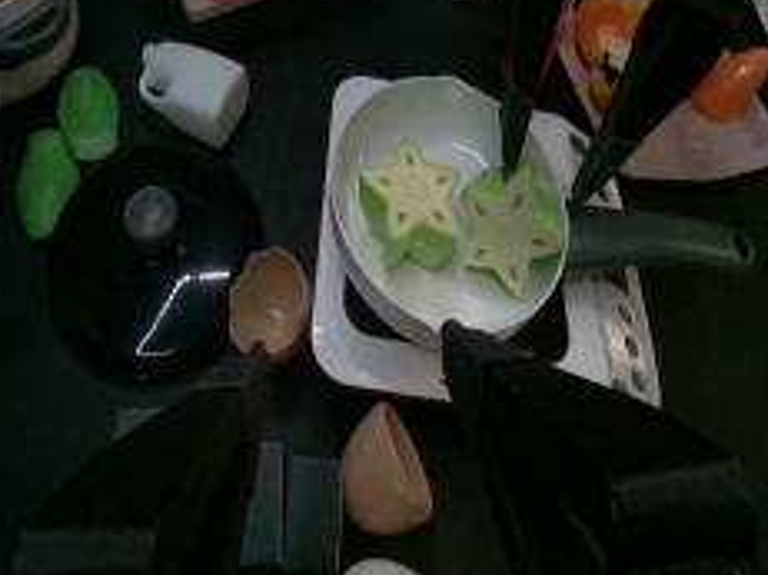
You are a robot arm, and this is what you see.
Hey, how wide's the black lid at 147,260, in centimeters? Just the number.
9.1
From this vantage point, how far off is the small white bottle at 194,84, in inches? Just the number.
11.9
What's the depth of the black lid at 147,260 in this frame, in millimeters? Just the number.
267
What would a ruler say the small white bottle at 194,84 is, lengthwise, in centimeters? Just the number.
6.2
